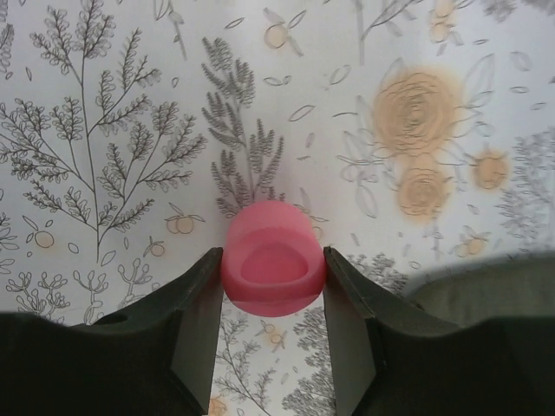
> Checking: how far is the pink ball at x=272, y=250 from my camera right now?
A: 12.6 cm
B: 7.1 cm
A
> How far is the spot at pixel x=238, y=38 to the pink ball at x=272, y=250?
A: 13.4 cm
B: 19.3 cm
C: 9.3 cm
C
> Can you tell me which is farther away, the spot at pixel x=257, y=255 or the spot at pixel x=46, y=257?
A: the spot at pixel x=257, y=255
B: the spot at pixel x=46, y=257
B
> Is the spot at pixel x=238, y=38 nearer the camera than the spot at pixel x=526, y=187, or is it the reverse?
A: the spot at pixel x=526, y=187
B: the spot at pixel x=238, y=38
B
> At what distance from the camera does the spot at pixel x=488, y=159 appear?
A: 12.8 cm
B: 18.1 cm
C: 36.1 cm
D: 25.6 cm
B
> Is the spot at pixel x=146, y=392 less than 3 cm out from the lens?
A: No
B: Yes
A
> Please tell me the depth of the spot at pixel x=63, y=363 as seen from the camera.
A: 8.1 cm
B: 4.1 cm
B
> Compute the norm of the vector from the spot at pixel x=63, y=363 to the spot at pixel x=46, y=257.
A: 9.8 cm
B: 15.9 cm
B
